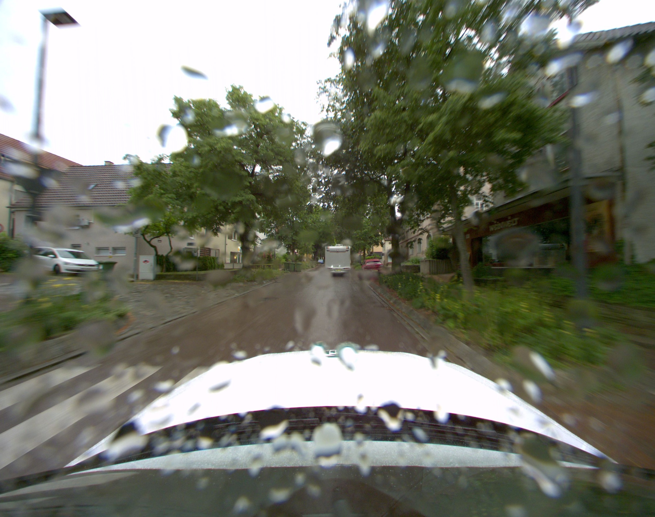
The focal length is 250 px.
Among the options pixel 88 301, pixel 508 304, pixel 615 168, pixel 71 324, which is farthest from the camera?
pixel 615 168

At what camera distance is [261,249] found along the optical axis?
4304cm

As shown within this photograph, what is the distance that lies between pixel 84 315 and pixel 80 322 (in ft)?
0.91

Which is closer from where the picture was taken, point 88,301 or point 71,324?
point 71,324

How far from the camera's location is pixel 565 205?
29.7 ft

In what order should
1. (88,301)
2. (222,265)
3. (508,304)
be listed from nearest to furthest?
(508,304)
(88,301)
(222,265)

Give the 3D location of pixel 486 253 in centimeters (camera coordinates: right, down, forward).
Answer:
(1005, -26, 1600)

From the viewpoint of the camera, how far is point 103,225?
18265mm

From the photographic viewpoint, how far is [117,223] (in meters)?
15.3

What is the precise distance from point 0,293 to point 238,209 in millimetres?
8633

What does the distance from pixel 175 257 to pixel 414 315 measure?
20054 millimetres

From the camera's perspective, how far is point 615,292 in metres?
5.83

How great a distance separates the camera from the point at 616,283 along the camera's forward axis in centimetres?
598

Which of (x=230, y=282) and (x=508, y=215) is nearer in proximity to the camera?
(x=508, y=215)

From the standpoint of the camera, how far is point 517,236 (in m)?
15.9

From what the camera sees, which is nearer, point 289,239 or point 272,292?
point 272,292

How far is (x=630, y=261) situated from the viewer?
7337mm

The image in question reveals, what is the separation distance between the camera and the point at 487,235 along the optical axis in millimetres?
14268

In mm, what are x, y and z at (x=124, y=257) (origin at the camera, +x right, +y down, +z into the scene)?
(-15313, 43, 18082)

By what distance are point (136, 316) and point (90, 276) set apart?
16.2 m

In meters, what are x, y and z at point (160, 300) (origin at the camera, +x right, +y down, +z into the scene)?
(-6.44, 1.61, 9.18)

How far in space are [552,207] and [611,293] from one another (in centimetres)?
505

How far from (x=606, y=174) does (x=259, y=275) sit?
16.8 metres
